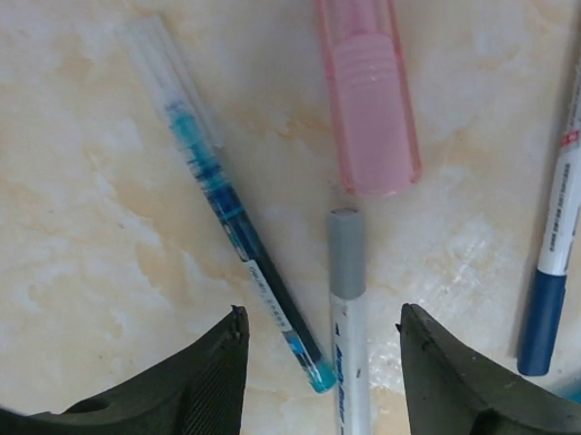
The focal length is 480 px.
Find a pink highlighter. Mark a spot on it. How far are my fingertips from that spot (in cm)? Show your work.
Where the fingertips would meet: pixel (327, 316), depth ≈ 14.9 cm
Pink highlighter: pixel (373, 121), depth ≈ 14.9 cm
Forward = object depth - fingertip depth = 14.9 - 14.9 = 0.0 cm
Right of the fingertips ≈ 1.4 cm
Down from the fingertips ≈ -6.0 cm
Total distance = sqrt(forward^2 + right^2 + down^2) = sqrt(0.0^2 + 1.4^2 + (-6.0)^2) = 6.2 cm
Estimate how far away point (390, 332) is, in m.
0.187
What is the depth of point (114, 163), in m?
0.162
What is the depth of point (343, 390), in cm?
18.5
